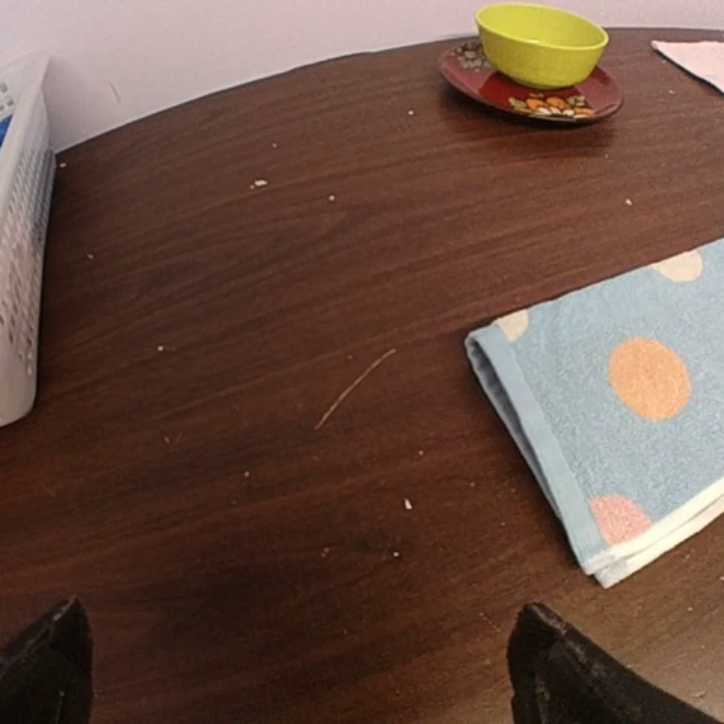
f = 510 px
Prompt: Name the object, the yellow bowl at pixel (545, 46) or the towel at pixel (625, 383), that is farther from the gripper's fingertips.
Response: the yellow bowl

Prompt: camera-relative depth of the towel at pixel (625, 383) versus the red flowered plate at pixel (595, 98): closer or farther?
Response: closer

Prompt: To be placed on the towel at pixel (625, 383), does the red flowered plate at pixel (595, 98) have to go down or up in the frame?
Response: down

Prompt: From the camera's view, does the gripper sit left or right of the red flowered plate at pixel (595, 98)?
Response: left

